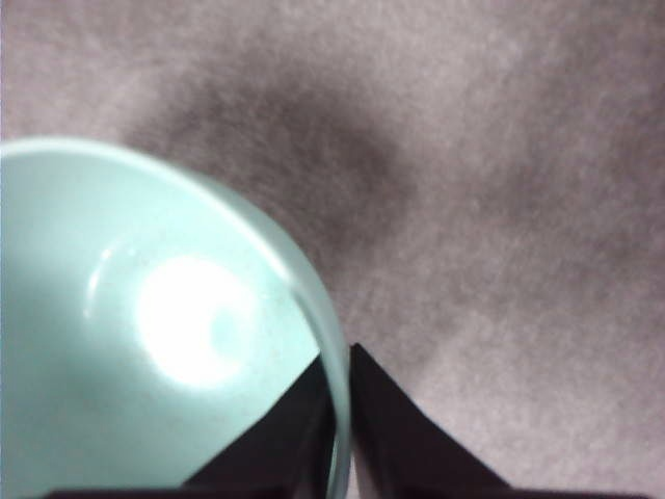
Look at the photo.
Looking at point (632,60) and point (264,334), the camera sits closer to point (632,60).
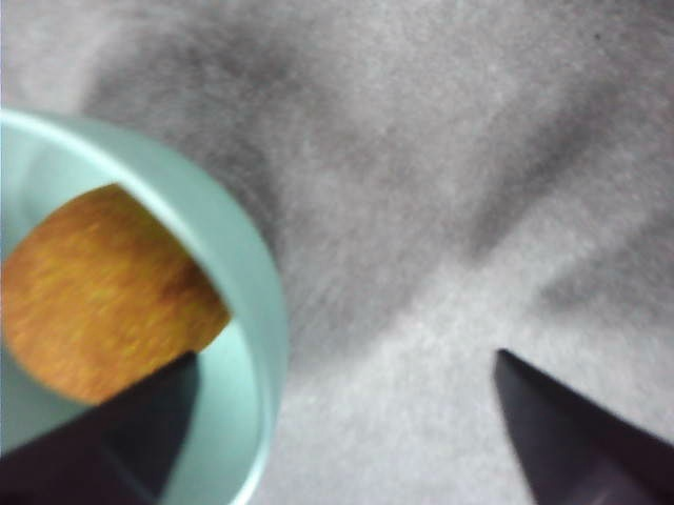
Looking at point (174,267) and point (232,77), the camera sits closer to point (174,267).
